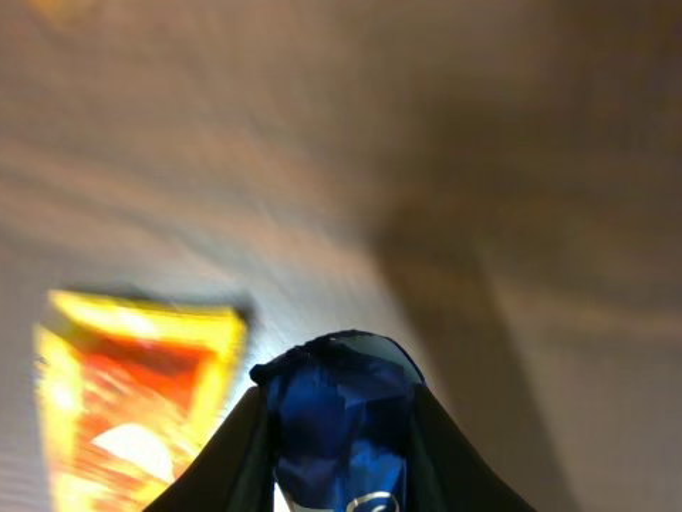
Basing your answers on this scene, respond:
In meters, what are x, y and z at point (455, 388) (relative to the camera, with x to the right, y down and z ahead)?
(0.039, 0.046, 0.159)

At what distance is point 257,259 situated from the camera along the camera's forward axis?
0.157 metres

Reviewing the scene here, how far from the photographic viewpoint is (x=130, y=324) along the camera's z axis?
0.495 feet

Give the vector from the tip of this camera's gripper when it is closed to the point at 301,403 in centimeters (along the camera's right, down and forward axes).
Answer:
(-0.4, -1.0, -1.7)

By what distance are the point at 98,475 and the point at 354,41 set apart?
0.158 metres

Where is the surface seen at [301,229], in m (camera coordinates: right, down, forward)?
(-0.013, -0.009, 0.156)

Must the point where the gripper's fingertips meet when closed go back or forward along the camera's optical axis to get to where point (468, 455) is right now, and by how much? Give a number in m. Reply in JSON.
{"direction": "back", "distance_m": 0.027}

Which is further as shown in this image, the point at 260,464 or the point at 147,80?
the point at 147,80

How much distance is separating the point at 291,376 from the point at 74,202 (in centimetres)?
12.2

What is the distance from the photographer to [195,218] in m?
0.157

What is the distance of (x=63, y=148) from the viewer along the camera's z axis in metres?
0.156

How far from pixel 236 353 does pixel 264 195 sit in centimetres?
5.4

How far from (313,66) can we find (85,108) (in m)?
0.079

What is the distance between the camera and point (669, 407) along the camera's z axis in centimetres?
15.6

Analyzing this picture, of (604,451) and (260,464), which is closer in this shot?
(260,464)

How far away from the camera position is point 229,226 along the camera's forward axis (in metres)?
0.157

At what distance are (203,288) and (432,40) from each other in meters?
0.112

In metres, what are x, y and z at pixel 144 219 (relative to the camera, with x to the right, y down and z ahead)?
(-0.068, -0.013, 0.158)

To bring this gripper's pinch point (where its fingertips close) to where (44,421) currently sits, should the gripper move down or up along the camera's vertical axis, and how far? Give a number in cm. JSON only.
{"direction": "down", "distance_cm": 2.7}

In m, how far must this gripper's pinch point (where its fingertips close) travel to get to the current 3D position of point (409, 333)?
0.068

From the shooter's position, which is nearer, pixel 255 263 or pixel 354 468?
pixel 354 468

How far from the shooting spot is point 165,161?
0.510ft

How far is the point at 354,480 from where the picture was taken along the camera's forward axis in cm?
7.5

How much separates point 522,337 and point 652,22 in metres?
0.108

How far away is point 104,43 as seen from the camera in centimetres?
15.2
